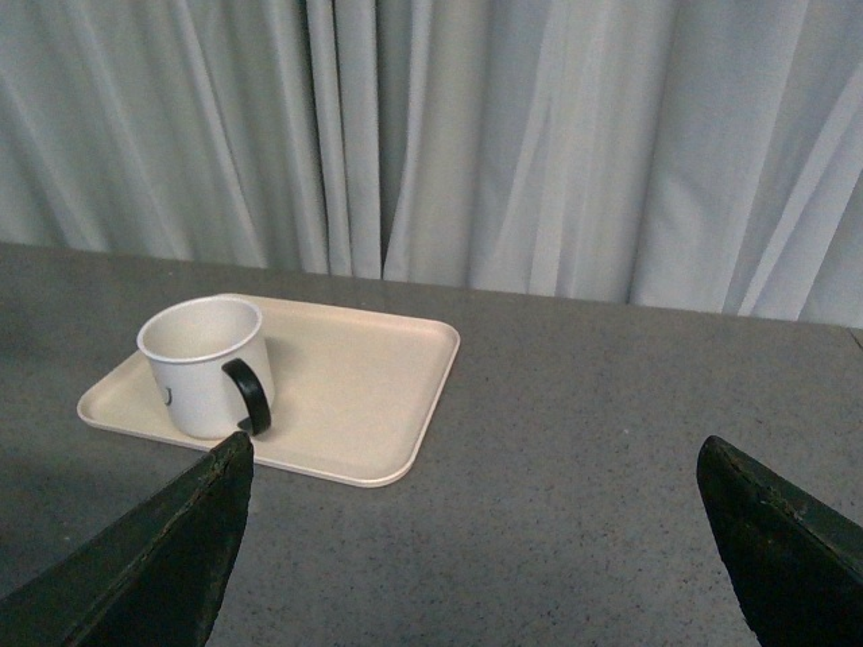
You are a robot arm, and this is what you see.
Input: How far must the fingertips go to be at the mug at x=225, y=357?
A) 3.7 in
B) 8.6 in
C) 5.6 in
D) 13.2 in
Output: D)
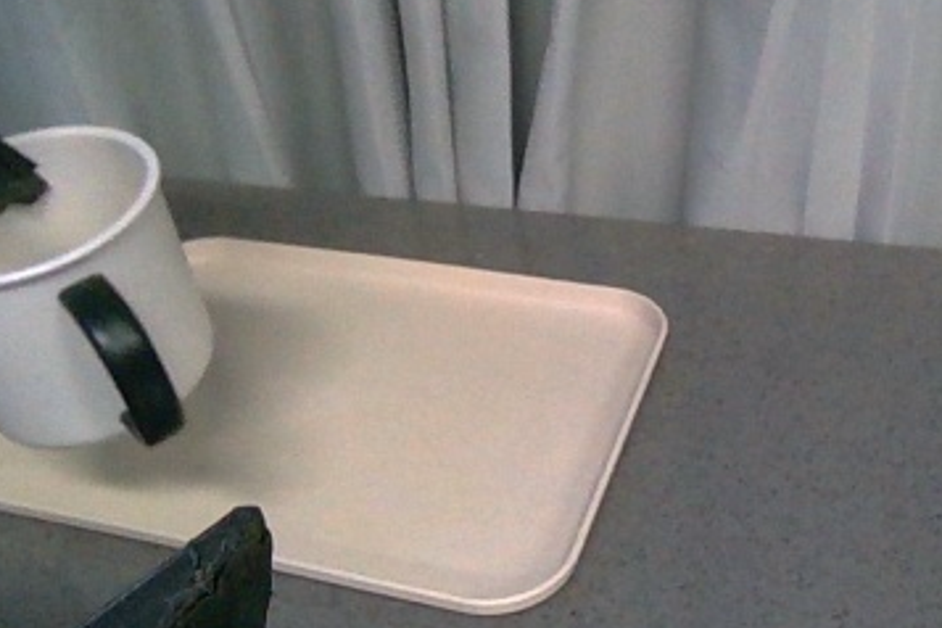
Input: How far must the fingertips go to be at the mug at x=59, y=302?
A) 12.9 in
B) 6.6 in
C) 25.4 in
D) 3.3 in
Output: A)
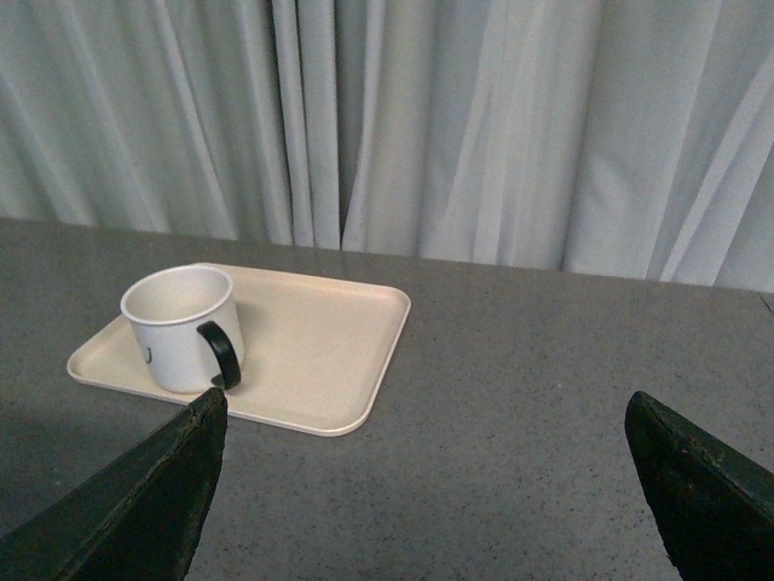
Input: How far must the fingertips go to be at the mug at x=202, y=360?
A) 14.1 in
B) 8.9 in
Output: A)
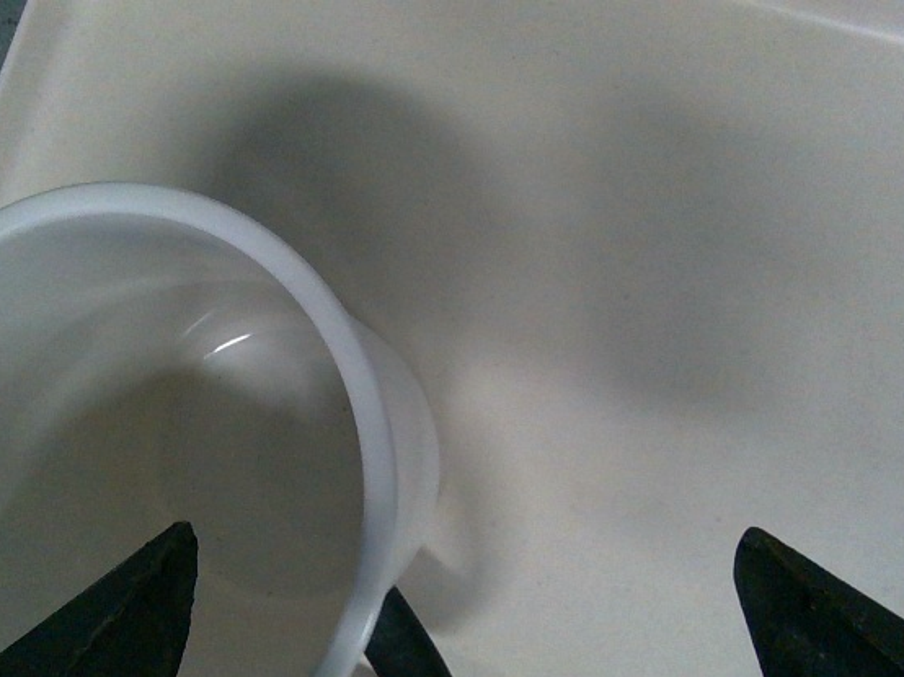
Input: How far must the fingertips go to be at the mug at x=62, y=415?
A) 3.5 in
B) 6.3 in
Output: A)
